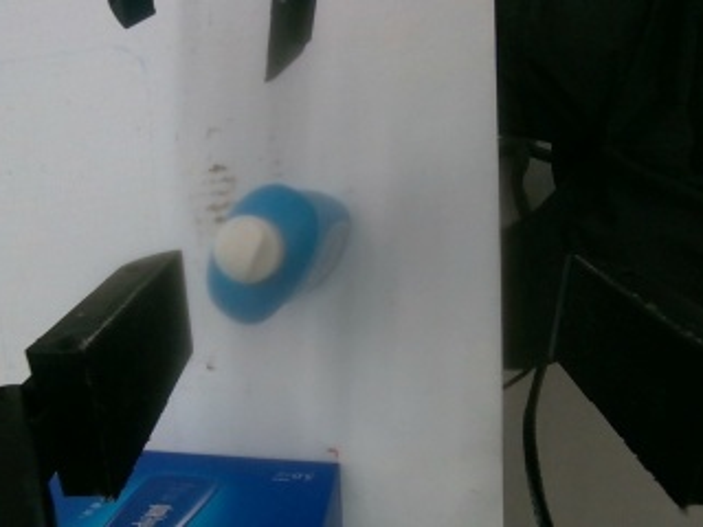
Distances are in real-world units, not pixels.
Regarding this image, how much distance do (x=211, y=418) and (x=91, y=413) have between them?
40.0 cm

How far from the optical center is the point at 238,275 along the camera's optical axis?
0.743ft

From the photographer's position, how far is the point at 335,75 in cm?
40.3

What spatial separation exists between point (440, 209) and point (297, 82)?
0.163m

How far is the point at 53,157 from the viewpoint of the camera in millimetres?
435

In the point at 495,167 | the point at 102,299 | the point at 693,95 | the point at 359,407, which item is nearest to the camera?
the point at 102,299

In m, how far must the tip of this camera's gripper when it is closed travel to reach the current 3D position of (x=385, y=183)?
0.303

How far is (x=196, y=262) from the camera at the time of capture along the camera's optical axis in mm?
428

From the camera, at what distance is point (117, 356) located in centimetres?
7.5

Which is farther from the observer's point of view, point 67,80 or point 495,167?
point 67,80

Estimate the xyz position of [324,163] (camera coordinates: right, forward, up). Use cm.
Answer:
(-2.4, 41.0, 8.6)

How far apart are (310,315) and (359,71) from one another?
212 millimetres

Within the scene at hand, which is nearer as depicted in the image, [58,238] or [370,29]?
[370,29]

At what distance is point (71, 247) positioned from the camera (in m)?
0.440

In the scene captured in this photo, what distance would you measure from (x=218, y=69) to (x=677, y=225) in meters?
0.445

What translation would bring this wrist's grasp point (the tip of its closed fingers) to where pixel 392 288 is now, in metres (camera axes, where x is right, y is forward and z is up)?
(0.031, 0.299, -0.014)

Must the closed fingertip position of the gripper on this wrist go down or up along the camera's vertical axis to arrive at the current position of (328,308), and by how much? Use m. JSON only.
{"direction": "down", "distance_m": 0.032}

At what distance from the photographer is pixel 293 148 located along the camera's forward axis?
0.411 metres

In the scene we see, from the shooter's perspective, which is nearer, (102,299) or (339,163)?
(102,299)

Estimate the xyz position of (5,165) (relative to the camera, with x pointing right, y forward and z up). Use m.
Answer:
(-0.336, 0.441, 0.095)

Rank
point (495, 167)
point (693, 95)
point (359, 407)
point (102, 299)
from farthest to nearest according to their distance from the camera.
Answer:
point (693, 95) → point (359, 407) → point (495, 167) → point (102, 299)

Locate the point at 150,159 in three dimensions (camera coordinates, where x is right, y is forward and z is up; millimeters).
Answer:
(-184, 425, 95)

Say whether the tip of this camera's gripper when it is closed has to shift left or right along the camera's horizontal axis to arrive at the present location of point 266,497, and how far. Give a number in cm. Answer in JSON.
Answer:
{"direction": "left", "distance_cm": 7.0}

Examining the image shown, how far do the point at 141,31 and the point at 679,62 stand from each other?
1.621ft

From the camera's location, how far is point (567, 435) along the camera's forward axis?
103.5cm

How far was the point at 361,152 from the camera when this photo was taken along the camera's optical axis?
0.406m

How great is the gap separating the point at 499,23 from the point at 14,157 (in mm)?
490
